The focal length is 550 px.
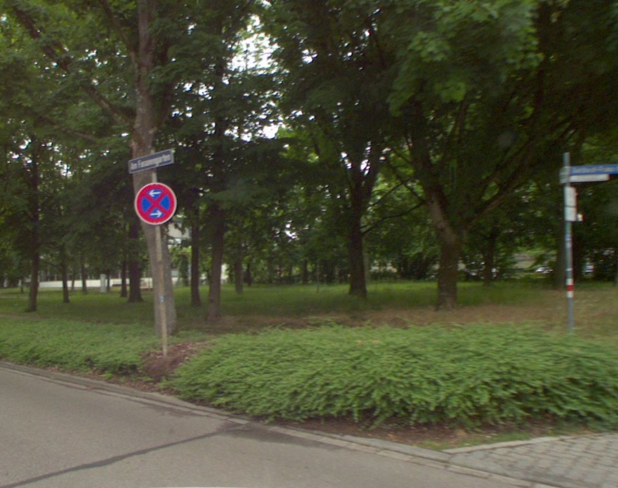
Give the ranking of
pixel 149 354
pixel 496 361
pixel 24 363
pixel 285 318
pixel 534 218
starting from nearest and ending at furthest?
pixel 496 361 < pixel 149 354 < pixel 24 363 < pixel 285 318 < pixel 534 218

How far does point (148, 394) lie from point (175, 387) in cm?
40

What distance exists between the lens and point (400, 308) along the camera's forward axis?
56.4 ft

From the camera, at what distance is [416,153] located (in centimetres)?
1346

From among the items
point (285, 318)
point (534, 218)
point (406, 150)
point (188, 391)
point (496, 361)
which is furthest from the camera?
point (534, 218)

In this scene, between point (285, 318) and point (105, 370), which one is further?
point (285, 318)

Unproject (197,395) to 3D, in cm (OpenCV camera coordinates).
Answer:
(-144, 189, 679)

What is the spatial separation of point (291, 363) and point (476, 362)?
1850 millimetres

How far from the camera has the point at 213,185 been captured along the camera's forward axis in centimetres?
1458

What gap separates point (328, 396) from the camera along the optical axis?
5925 mm

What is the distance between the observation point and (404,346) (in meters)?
6.19

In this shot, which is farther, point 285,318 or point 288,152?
point 285,318

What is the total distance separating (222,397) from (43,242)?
18.1 meters

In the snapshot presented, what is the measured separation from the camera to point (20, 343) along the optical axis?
10.0m

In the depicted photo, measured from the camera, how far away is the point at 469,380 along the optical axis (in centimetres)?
580

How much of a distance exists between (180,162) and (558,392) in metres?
10.8

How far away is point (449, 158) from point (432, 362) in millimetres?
10503

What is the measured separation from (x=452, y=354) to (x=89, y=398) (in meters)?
4.55

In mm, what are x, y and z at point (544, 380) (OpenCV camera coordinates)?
(2104, 1295, 5841)

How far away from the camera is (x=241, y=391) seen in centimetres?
630

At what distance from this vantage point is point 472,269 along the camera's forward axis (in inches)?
1768

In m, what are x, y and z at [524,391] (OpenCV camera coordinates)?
(1.92, 1.39, 5.79)

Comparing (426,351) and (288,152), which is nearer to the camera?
(426,351)
